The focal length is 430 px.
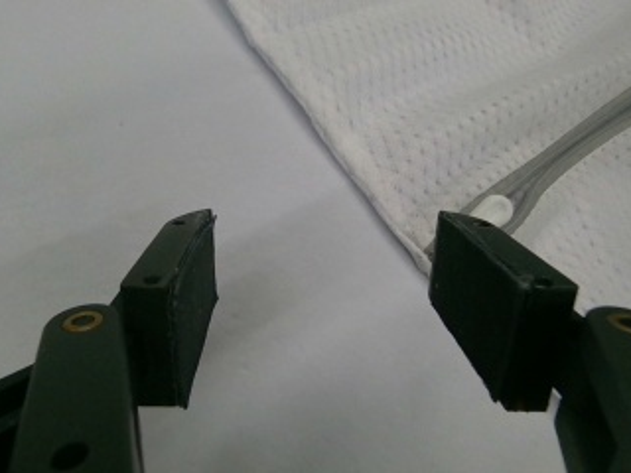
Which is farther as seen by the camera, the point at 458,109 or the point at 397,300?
the point at 458,109

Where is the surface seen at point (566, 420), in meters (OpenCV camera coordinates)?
(0.040, 0.030, 0.072)

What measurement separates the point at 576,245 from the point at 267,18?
153 millimetres

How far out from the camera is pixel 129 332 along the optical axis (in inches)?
2.70

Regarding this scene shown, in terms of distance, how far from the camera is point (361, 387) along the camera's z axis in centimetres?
12.9

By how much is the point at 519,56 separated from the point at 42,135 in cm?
20.9

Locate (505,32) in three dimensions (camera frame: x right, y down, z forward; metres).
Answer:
(0.092, -0.100, 0.215)

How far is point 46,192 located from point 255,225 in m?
0.065

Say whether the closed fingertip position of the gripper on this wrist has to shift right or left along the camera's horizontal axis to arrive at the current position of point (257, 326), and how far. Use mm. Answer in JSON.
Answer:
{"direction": "left", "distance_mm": 19}

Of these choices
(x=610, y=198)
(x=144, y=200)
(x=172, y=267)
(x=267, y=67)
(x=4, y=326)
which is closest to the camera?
(x=172, y=267)

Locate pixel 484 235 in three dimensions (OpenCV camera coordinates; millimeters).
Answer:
(35, 0, 93)

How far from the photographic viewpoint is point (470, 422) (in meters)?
0.134

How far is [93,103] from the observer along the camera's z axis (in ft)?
0.458

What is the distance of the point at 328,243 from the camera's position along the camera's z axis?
0.475 ft

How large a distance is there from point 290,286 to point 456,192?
0.245ft

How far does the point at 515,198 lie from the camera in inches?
6.83

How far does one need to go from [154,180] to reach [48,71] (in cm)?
5.6

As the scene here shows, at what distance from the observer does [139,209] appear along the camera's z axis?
130 mm

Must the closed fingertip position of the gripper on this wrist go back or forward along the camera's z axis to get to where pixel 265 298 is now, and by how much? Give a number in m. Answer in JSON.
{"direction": "forward", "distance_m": 0.018}

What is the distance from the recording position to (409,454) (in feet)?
0.412

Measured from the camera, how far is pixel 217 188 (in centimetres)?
14.1

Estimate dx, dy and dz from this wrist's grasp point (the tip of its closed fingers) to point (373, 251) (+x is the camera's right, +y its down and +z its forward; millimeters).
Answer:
(18, -1, 35)

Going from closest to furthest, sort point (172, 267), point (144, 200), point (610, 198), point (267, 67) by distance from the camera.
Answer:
point (172, 267), point (144, 200), point (267, 67), point (610, 198)

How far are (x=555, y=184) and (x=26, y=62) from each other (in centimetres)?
20.7

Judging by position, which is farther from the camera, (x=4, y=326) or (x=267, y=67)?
(x=267, y=67)

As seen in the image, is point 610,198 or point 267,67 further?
point 610,198

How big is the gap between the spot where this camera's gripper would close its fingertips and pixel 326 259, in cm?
2.9
